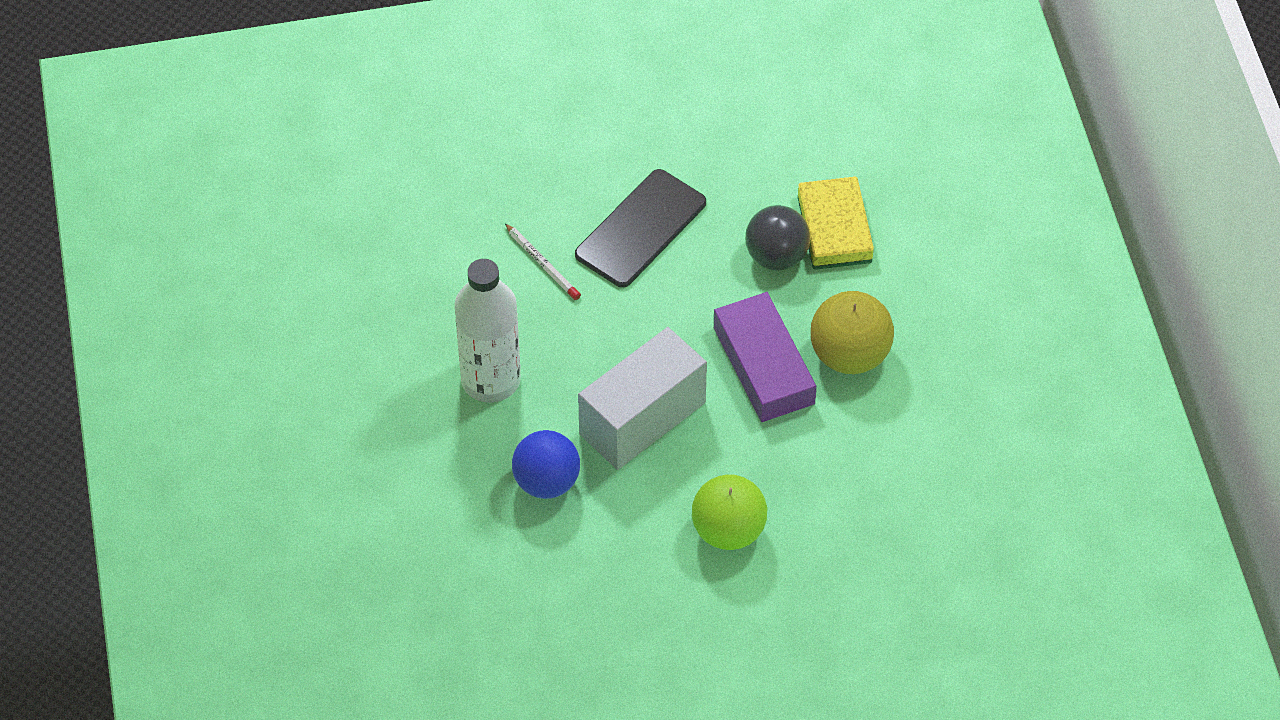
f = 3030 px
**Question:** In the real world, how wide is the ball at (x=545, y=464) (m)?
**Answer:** About 0.06 m.

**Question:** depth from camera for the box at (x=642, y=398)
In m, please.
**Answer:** About 2.94 m.

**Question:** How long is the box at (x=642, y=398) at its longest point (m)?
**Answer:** About 0.14 m.

